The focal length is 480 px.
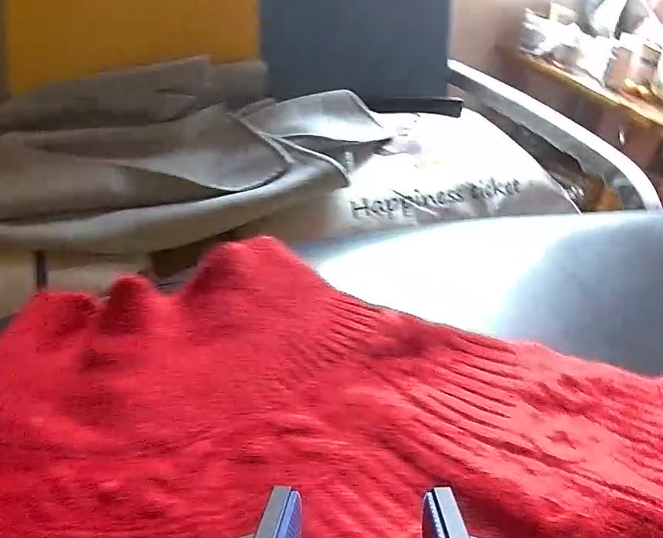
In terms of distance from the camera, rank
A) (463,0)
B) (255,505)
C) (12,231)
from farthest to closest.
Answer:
(463,0) → (12,231) → (255,505)

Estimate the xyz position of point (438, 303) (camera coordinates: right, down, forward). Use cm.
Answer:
(6.1, 1.9, 26.6)

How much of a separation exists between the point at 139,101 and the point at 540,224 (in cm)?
50.0

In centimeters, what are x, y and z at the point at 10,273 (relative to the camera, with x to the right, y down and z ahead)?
(-33.8, -1.3, 42.2)

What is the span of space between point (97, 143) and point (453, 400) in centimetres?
53.3

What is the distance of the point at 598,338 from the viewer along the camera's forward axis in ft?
0.85

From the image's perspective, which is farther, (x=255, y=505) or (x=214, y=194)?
(x=214, y=194)

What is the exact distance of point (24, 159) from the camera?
48.3 centimetres

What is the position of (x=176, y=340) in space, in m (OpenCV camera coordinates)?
(-0.069, 0.030, 0.203)

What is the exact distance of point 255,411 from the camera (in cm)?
17.5

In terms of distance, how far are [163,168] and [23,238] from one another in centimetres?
17.5

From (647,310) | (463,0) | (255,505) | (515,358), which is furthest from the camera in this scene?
(463,0)

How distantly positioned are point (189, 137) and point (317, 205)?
0.20 meters

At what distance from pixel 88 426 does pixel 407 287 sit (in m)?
0.19

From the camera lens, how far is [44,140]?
1.662ft

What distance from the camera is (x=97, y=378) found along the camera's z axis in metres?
0.18

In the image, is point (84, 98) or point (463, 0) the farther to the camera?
point (463, 0)

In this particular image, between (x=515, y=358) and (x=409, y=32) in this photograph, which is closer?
(x=515, y=358)

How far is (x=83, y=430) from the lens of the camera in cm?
16.1

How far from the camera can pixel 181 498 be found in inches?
5.61

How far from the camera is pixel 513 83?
46.27 inches

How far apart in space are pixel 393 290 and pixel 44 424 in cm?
19.4

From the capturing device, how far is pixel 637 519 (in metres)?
0.13
